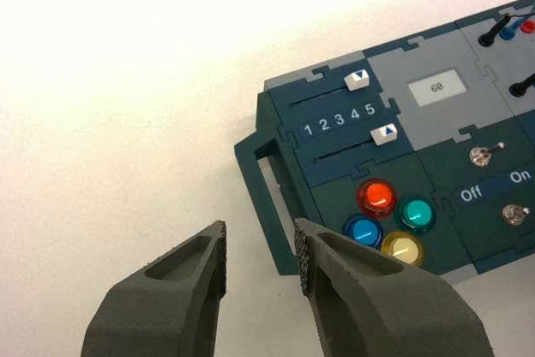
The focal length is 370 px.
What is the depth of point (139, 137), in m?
0.43
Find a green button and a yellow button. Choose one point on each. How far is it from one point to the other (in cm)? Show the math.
Green button: pixel (417, 214), depth ≈ 29.5 cm
Yellow button: pixel (402, 249), depth ≈ 28.9 cm
Offset in the image plane ≈ 3.0 cm
Depth offset = 29.5 − 28.9 = 0.6 cm
Straight-line distance = √(offset in the image plane² + depth offset²) = √(3.0² + 0.6²) = 3.1 cm
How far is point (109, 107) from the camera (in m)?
0.44
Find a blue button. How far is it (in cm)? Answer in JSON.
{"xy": [363, 232], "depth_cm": 29.2}
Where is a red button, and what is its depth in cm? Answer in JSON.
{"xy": [377, 196], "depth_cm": 30.0}
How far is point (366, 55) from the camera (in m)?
0.35
